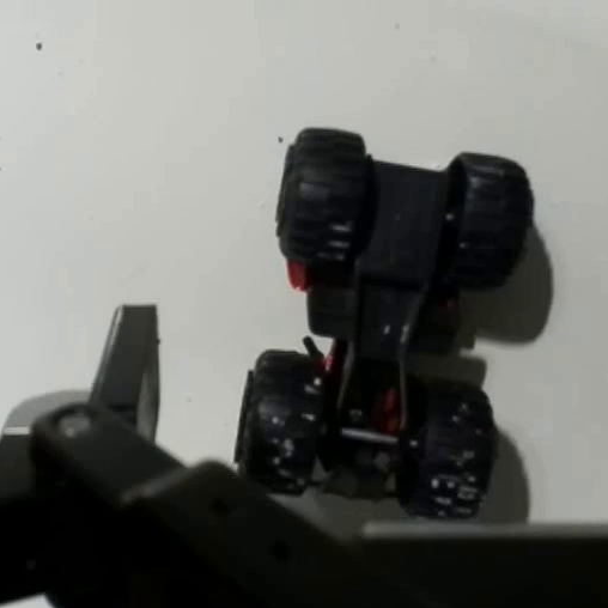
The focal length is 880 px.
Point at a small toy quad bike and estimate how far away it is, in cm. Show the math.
Location: (400, 236)
Edges: (358, 490), (411, 168)
Size in the image = √((411 − 358)² + (490 − 168)²) = 326 px
True size ≈ 7.3 cm
Depth = focal length × true size ÷ size in the image = 880 × 7.3 ÷ 326 = 19.7 cm
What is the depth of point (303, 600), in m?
0.077
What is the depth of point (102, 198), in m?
0.228
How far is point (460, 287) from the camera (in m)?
0.200
